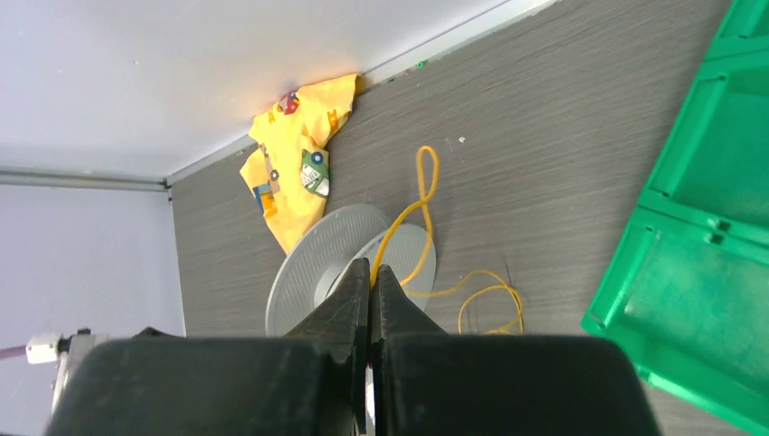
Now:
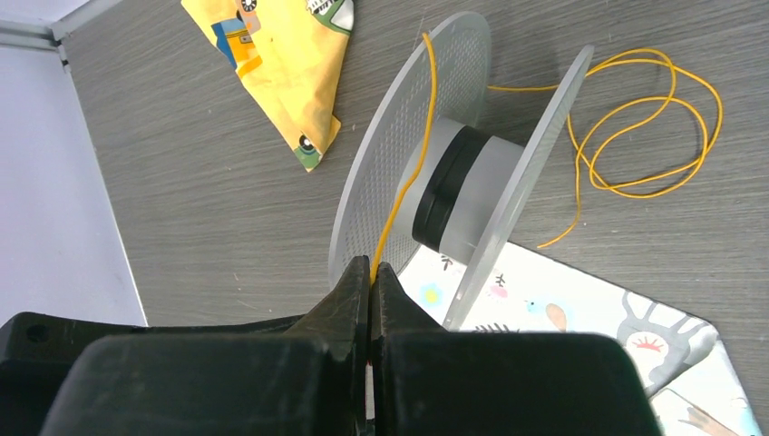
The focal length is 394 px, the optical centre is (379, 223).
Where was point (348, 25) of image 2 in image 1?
[325, 193]
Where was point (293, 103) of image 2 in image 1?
[291, 237]
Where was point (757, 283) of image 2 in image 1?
hidden
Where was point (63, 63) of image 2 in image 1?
[169, 199]
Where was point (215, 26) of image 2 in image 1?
[254, 189]
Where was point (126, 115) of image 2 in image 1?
[200, 236]
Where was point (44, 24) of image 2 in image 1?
[163, 176]
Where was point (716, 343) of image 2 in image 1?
hidden
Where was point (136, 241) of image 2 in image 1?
[194, 324]
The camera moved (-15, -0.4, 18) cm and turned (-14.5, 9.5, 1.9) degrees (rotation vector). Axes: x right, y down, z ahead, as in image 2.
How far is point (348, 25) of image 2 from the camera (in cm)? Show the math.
In image 1: (325, 193)
Lens distortion: small
Without the rotation = (325, 193) rotated by (14.5, -9.5, -1.9) degrees = (248, 88)
Parallax in x = 248 - 348 = -100 px
Pixels from centre = 248 - 379 = -131 px
Depth = (focal length * move right - pixels from centre * move ahead) / parallax = (394 * (-15) - (-131) * 18) / (-100) = (-5910 - (-2358)) / (-100) = -3552 / (-100) = 35.5 cm
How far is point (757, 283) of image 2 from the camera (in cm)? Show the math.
In image 1: hidden, so can't triangulate
Depth: about 27.3 cm
